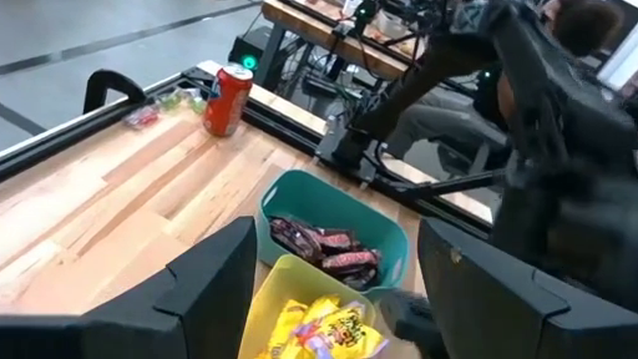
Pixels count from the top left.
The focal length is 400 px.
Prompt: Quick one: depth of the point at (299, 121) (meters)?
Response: 0.895 meters

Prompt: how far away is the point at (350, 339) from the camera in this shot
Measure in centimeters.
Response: 41.7 centimeters

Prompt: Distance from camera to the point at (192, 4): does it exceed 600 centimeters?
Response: no

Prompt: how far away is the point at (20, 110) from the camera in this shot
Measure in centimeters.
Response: 182.0 centimeters

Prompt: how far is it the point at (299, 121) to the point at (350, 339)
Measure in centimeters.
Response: 56.5 centimeters

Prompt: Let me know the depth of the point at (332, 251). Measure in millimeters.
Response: 563 millimeters

